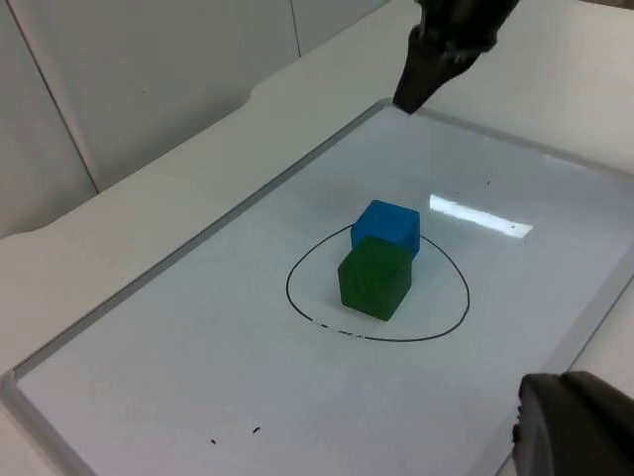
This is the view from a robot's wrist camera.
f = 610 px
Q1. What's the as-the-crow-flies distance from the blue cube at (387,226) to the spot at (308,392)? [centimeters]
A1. Roughly 16.6 cm.

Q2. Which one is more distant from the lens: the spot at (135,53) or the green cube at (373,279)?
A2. The spot at (135,53).

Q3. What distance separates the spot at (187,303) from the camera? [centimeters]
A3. Roughly 59.4 cm.

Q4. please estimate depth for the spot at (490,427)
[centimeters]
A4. Roughly 45.8 cm.

